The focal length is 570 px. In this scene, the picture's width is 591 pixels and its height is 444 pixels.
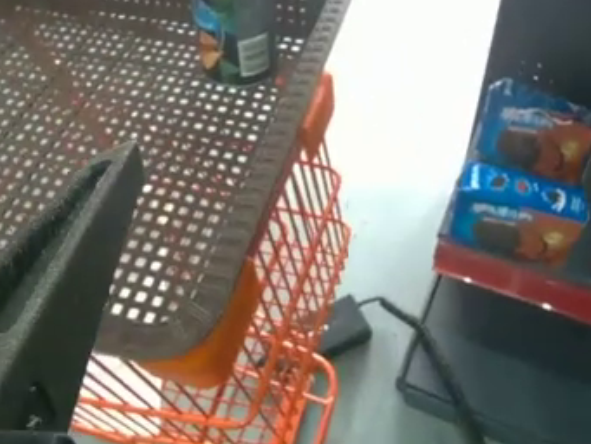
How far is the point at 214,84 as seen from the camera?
1.506 ft

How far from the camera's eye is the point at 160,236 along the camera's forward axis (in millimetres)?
382

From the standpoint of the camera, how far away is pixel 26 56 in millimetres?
497

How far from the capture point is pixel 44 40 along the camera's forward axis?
0.507 metres

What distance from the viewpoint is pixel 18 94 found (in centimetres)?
47.0

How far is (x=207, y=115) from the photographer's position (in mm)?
441

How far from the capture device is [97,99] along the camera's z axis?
46.2cm

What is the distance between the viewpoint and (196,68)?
47.2cm

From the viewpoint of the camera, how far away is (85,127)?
446 millimetres
